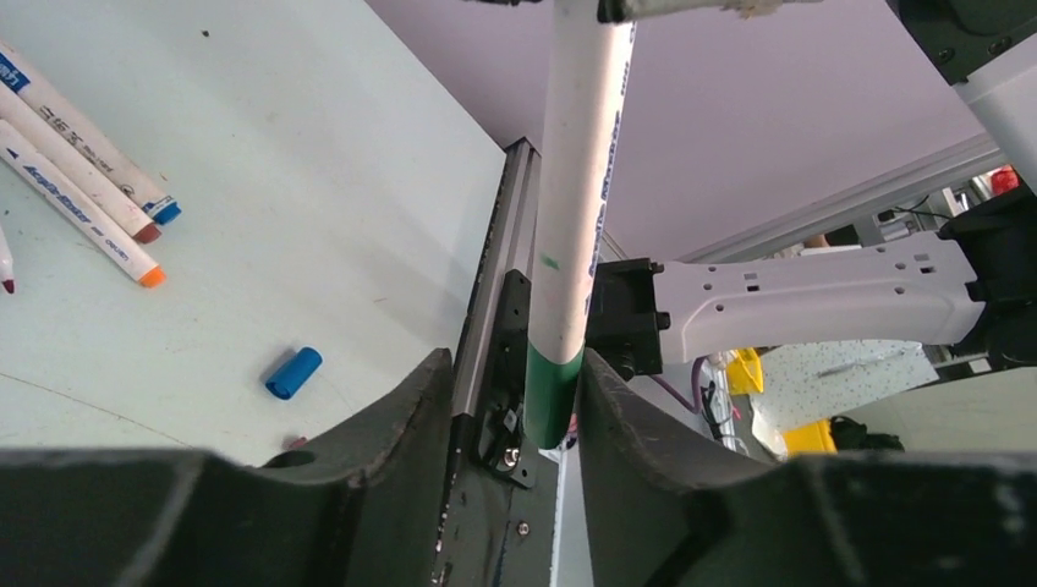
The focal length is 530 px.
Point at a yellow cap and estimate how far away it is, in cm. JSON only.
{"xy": [153, 278], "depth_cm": 26.3}
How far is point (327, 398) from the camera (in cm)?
32.2
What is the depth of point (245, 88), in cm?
35.5
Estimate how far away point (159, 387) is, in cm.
25.4
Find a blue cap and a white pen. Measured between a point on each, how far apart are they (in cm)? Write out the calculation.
Blue cap: at (296, 369), depth ~ 30.1 cm
White pen: at (31, 125), depth ~ 24.2 cm
Gap in the image plane ~ 15.7 cm
Depth gap = 30.1 - 24.2 = 5.9 cm
Distance = sqrt(gap in the image plane**2 + depth gap**2) = sqrt(15.7**2 + 5.9**2) = 16.8 cm
